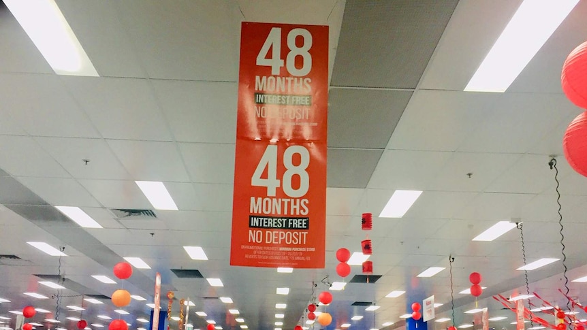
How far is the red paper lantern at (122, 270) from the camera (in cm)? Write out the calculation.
Edge pixels: (112, 270), (132, 270)
Actual size ≈ 32.3 cm
Size in the image = 132 - 112 = 20 px
Focal length ≈ 460 px
Depth = focal length × actual size / size in the image = 460 × 32.3 / 20 = 742.9 cm
